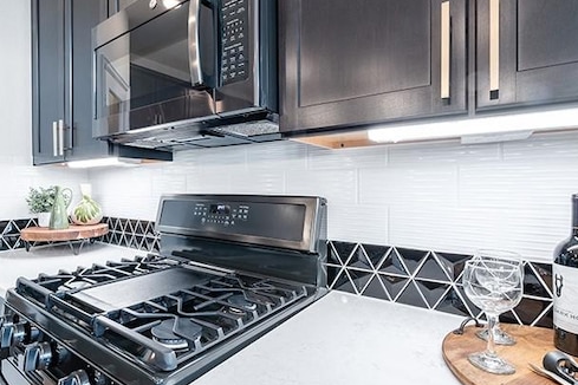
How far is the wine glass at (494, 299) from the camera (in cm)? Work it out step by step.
Opposite edges: (492, 255), (492, 373)
Actual size ≈ 24.0 cm
Size in pixels = 373 - 255 = 118 px
Focal length ≈ 350 px
Depth = focal length · actual size / size in pixels = 350 · 24.0 / 118 = 71.2 cm
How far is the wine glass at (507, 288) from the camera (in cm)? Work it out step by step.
Opposite edges: (498, 252), (498, 345)
Actual size ≈ 21.6 cm
Size in pixels = 345 - 252 = 93 px
Depth = focal length · actual size / size in pixels = 350 · 21.6 / 93 = 81.3 cm
